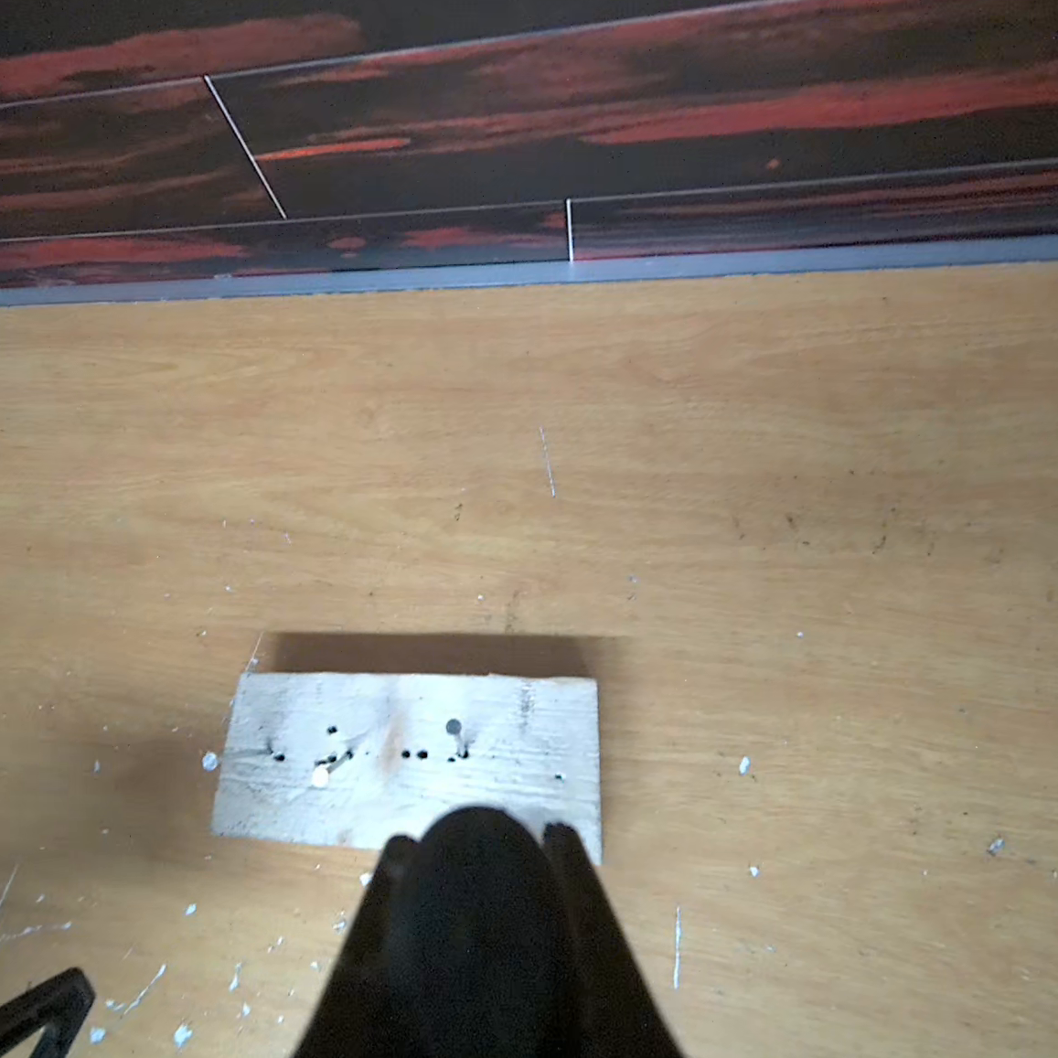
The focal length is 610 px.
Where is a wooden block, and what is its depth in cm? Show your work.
Location: (354, 754)
Edge pixels: (224, 748), (599, 771)
Apparent size = sqrt((599 - 224)**2 + (771 - 748)**2) = 376 px
Physical size ~ 20.0 cm
Distance = focal length * physical size / apparent size = 610 * 20.0 / 376 = 32.4 cm
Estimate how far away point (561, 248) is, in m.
0.482
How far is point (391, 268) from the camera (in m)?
0.527
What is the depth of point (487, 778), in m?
0.304
